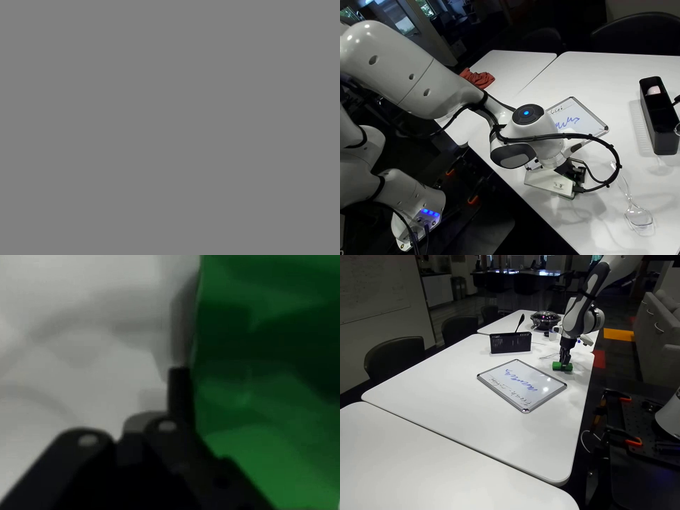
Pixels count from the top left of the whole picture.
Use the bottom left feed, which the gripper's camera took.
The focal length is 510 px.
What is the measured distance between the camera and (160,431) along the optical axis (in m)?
0.123

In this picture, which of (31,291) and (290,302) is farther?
(31,291)

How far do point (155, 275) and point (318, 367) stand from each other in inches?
2.34

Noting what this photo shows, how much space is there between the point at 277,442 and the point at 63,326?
0.267 ft

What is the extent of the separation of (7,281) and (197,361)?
0.231 ft

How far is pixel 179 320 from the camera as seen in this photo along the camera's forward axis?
0.172 metres

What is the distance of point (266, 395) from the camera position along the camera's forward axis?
154 mm

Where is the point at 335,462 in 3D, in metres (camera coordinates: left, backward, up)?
(-0.052, -0.162, -0.025)

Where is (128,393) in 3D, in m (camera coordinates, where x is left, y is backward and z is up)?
(0.015, -0.186, -0.004)

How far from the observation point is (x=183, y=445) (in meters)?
0.116

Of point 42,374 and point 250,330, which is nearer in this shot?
point 250,330

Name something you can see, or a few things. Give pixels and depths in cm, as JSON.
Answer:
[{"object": "green duster", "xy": [290, 312], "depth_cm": 14.4}]

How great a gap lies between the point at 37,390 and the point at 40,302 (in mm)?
35

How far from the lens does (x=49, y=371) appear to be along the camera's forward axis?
18.4cm

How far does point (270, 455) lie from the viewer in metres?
0.163

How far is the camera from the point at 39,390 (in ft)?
0.617

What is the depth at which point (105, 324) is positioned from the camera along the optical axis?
0.174m

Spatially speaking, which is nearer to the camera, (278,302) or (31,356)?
(278,302)
